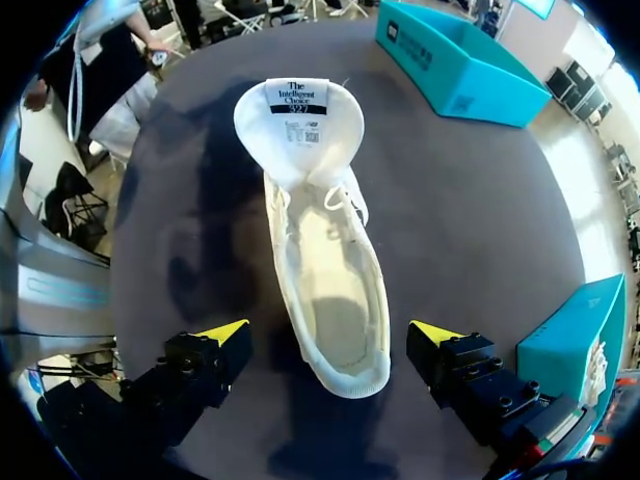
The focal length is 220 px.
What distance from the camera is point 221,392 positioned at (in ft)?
0.23

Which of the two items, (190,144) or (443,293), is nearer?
(443,293)

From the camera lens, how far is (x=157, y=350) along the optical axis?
22.3cm

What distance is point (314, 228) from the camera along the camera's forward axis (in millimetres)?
241

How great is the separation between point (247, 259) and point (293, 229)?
0.07 meters

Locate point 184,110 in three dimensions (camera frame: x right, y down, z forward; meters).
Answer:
(-0.299, -0.282, 0.348)

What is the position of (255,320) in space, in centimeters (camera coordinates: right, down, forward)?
(-7.6, 9.3, 23.4)

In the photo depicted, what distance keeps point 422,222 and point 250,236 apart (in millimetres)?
216

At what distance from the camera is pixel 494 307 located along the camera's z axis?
219mm

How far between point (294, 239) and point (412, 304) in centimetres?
15.5

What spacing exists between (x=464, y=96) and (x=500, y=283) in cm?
30.9

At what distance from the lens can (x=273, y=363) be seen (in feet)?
0.72

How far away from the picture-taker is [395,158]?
0.28 meters

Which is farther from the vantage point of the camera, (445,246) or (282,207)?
(445,246)

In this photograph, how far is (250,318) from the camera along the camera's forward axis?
234mm

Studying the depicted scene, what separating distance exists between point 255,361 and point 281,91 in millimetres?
260

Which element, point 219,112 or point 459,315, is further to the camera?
point 219,112

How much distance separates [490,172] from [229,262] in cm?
42.4

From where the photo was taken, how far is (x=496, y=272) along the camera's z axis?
0.759 feet

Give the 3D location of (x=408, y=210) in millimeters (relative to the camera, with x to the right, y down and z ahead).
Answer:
(113, -38, 262)

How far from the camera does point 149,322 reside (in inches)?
9.22

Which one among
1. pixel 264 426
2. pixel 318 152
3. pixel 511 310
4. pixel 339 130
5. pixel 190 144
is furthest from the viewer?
pixel 190 144

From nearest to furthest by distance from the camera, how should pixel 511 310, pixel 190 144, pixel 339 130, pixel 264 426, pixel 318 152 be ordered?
pixel 339 130
pixel 318 152
pixel 264 426
pixel 511 310
pixel 190 144
